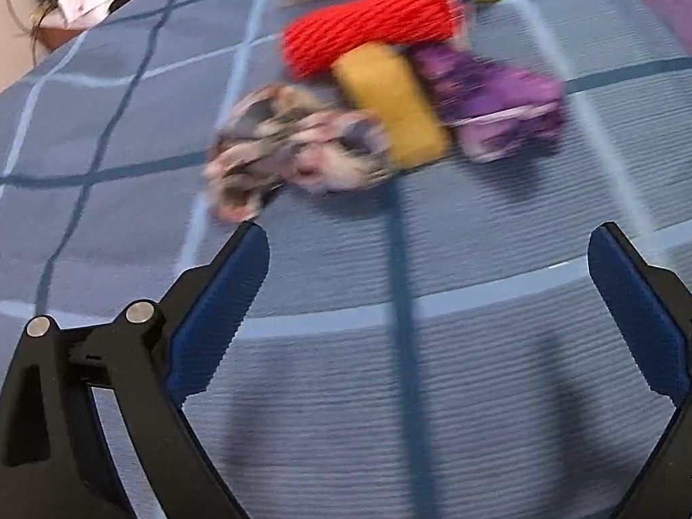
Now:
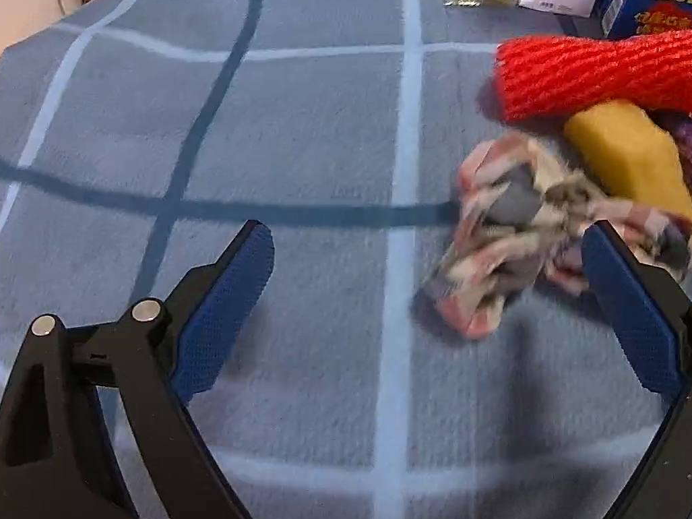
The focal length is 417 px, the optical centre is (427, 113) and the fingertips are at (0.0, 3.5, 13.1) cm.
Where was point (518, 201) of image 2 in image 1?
[247, 123]
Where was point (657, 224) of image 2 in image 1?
[345, 124]
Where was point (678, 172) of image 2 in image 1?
[405, 89]
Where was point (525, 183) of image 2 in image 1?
[260, 111]
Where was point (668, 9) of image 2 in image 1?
out of view
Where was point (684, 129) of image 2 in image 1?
[425, 53]
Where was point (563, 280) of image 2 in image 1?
[298, 178]
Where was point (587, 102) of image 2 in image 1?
[342, 51]
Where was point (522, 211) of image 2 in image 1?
[249, 129]
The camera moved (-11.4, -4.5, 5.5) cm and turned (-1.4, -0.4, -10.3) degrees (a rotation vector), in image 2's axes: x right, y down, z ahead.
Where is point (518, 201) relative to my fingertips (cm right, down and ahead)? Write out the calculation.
In image 1: (247, 123)
Lens distortion: small
With the camera's turn undone = (247, 123) rotated by (1.4, 0.4, 10.3) degrees = (252, 81)
Disparity in x = 252 - 518 = -266 px
Pixels from centre = 252 - 427 = -175 px
Depth = (focal length * move right - pixels from centre * move ahead) / disparity = (417 * (-11.4) - (-175) * 5.5) / (-266) = (-4753.8 - (-962.5)) / (-266) = -3791.3 / (-266) = 14.3 cm
Right of the camera = (x - centre x) * depth / focal length = (518 - 427) * 14.3 / 417 = 3.1 cm
Down from the camera = (y - centre y) * depth / focal length = (201 - 113) * 14.3 / 417 = 3.0 cm
Offset = (right, down, depth) - fingertips = (3.1, 3.0, 14.3) - (0.0, 3.5, 13.1) = (3.1, -0.5, 1.2) cm
Between the fingers? maybe
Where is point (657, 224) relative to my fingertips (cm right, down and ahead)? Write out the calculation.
In image 1: (345, 124)
Lens distortion: too large to triangulate
Estimated depth ≈ 12.6 cm
Right of the camera ≈ 8.0 cm
Down from the camera ≈ 3.9 cm
Offset = (right, down, depth) - fingertips = (8.0, 3.9, 12.6) - (0.0, 3.5, 13.1) = (8.0, 0.4, -0.5) cm
Between the fingers? no
